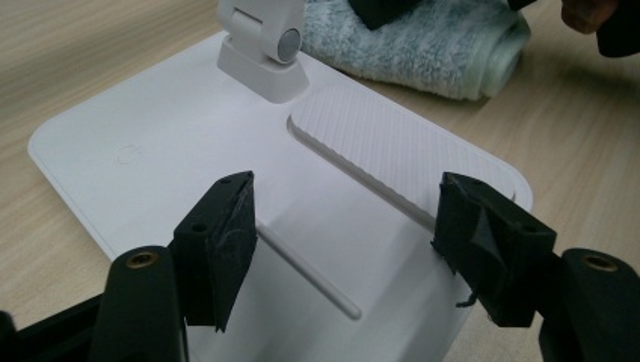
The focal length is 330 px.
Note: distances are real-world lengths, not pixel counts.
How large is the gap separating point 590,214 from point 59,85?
259 mm

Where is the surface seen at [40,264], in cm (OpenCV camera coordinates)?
(-9.7, 2.9, 11.3)

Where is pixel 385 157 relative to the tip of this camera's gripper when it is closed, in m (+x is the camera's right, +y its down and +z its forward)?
(0.015, -0.016, 0.009)

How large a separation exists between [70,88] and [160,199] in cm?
10.8

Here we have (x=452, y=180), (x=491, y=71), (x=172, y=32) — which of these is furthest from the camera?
(x=172, y=32)

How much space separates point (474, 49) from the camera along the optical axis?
0.148m

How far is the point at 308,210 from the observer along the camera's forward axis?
0.369 ft

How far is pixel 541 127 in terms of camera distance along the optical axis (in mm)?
166

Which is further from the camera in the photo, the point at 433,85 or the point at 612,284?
the point at 433,85

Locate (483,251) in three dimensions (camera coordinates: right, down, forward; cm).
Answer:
(3.6, 1.5, 7.1)

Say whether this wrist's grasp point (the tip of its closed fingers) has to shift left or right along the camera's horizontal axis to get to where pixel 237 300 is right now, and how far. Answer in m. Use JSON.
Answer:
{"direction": "left", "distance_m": 0.031}

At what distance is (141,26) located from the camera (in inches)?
8.18

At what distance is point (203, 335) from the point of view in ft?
0.265

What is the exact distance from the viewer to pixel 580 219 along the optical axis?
13.3cm

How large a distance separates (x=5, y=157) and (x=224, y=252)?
13.6cm

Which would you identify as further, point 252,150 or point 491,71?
point 491,71

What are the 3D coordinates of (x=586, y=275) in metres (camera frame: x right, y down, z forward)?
(0.046, 0.016, 0.056)

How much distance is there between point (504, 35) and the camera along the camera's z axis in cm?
15.1

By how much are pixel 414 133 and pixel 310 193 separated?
0.050 meters

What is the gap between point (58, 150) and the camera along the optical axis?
0.416 feet

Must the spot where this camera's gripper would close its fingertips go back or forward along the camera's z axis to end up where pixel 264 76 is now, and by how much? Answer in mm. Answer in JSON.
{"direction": "forward", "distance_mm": 27}

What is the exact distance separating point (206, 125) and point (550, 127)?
16.8cm

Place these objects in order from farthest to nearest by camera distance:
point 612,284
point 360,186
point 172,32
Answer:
1. point 172,32
2. point 360,186
3. point 612,284

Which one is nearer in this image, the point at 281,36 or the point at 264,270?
the point at 264,270

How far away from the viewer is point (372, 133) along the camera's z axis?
129mm

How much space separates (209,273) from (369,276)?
0.052 metres

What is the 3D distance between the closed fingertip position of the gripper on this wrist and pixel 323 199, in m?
0.008
